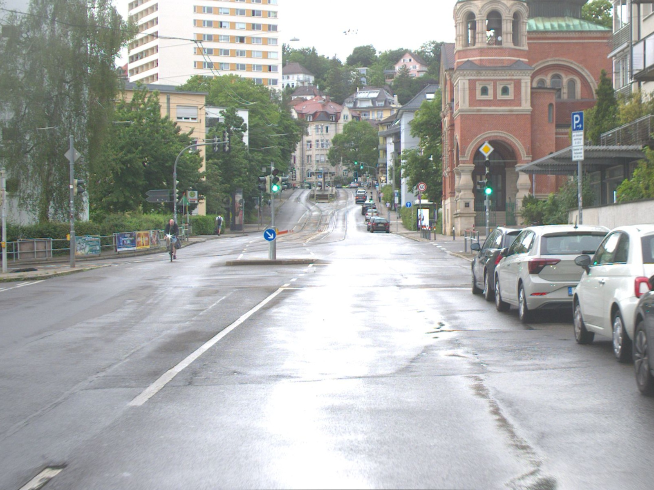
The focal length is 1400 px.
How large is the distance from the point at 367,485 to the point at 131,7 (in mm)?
63521

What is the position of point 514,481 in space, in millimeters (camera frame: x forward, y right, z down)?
(9027, 1209, 1517)

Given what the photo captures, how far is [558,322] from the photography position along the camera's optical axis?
66.2 ft

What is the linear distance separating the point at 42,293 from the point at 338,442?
2259 centimetres

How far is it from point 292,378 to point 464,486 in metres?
5.93

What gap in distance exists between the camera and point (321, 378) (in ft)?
47.8

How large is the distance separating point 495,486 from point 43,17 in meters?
65.2

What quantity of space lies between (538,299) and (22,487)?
496 inches

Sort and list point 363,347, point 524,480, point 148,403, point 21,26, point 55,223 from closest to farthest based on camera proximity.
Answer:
1. point 524,480
2. point 148,403
3. point 363,347
4. point 55,223
5. point 21,26

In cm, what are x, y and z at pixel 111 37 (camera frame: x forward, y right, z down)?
(6881, -1055, -1012)

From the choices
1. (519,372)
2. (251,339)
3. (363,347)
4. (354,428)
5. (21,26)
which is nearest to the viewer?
(354,428)

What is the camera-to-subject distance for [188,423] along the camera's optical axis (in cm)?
1153

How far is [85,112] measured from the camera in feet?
230

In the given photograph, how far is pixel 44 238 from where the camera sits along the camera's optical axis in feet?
210

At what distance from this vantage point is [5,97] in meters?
69.0

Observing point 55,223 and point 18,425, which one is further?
point 55,223

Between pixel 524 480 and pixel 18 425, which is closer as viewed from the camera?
pixel 524 480

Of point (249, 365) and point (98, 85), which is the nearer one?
point (249, 365)

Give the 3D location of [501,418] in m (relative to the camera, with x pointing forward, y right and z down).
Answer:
(11.73, 1.46, 1.45)

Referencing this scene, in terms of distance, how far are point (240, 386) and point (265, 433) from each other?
9.61 ft

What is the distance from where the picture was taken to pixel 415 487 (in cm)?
867

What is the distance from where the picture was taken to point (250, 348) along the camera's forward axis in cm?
1788

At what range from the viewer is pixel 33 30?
7143 centimetres
